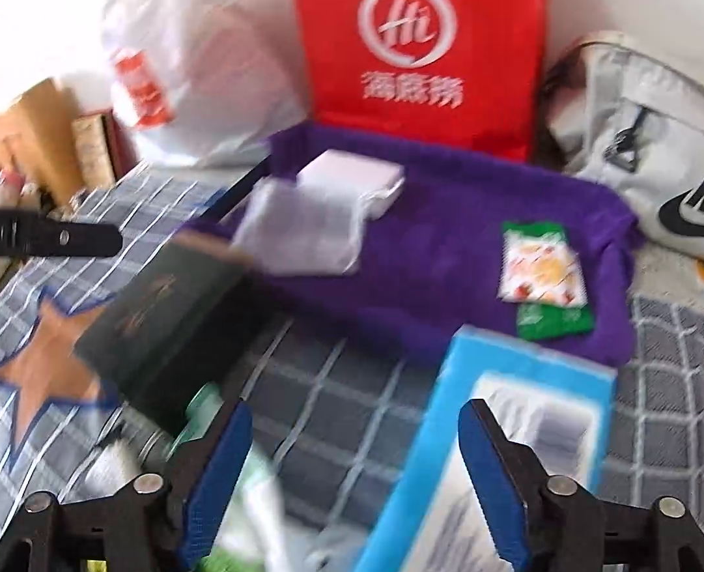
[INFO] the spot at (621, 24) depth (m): 0.287
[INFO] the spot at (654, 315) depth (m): 0.250
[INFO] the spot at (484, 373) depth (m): 0.179
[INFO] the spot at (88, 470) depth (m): 0.213
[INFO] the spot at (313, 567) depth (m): 0.143
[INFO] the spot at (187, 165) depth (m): 0.448
